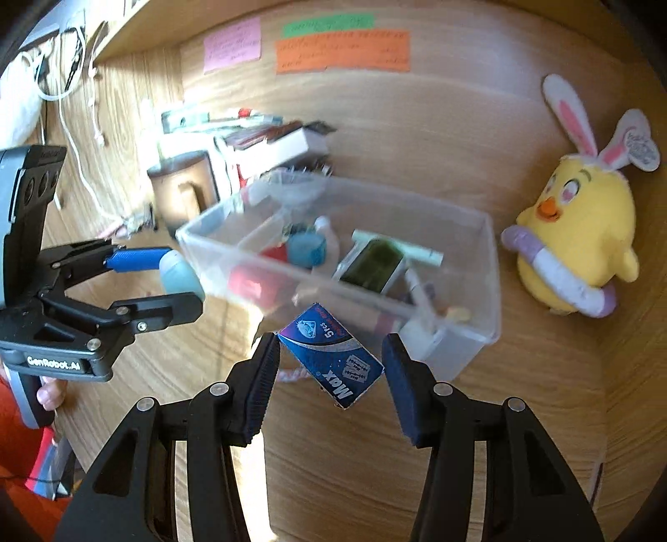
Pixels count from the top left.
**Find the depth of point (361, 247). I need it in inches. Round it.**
11 inches

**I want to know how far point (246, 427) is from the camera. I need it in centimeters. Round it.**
6 centimeters

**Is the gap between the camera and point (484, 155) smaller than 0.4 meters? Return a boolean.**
true

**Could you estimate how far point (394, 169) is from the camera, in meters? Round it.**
0.35 meters

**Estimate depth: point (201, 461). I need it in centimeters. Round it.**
4 centimeters

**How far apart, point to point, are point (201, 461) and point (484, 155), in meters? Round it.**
0.39 meters

